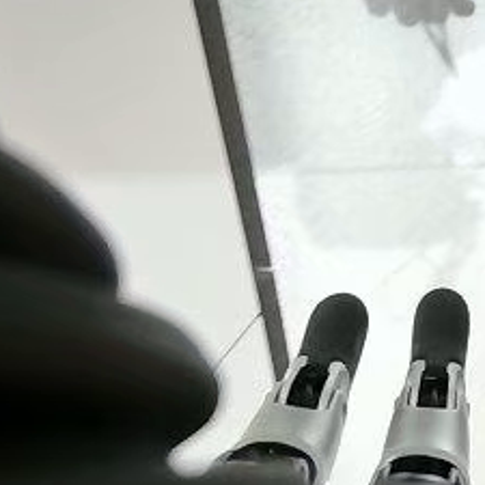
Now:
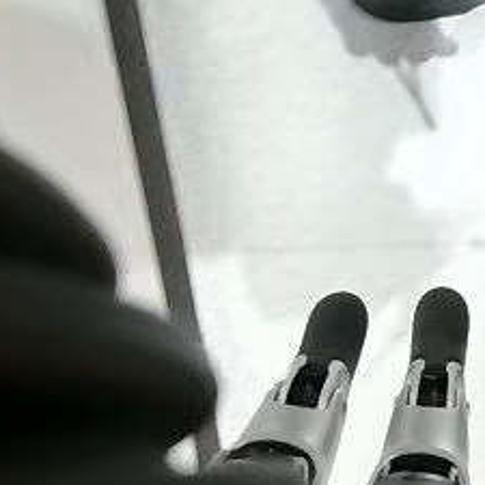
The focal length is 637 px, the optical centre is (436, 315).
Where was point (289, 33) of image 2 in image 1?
out of view
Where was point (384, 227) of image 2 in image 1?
[449, 144]
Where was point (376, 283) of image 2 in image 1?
[439, 203]
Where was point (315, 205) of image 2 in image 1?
[379, 123]
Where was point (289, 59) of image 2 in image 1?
out of view
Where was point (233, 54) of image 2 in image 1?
out of view
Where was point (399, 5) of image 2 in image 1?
out of view
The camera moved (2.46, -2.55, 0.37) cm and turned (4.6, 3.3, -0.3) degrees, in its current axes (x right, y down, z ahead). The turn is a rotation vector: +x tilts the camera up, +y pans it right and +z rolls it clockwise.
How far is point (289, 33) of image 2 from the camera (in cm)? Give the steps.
Match in image 1: out of view, so can't triangulate
Estimated depth: about 50.6 cm
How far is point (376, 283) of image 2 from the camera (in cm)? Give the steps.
Match in image 1: (439, 203)
Lens distortion: small
Without the rotation = (439, 203) rotated by (-4.6, -3.3, 0.3) degrees = (403, 255)
Disparity in y = 255 - 283 = -28 px
Pixels from centre = 255 - 315 = -60 px
Depth = (focal length * move down - pixels from centre * move ahead) / disparity = (637 * (-2.55) - (-60) * 0.37) / (-28) = (-1624.35 - (-22.2)) / (-28) = -1602.15 / (-28) = 57.2 cm
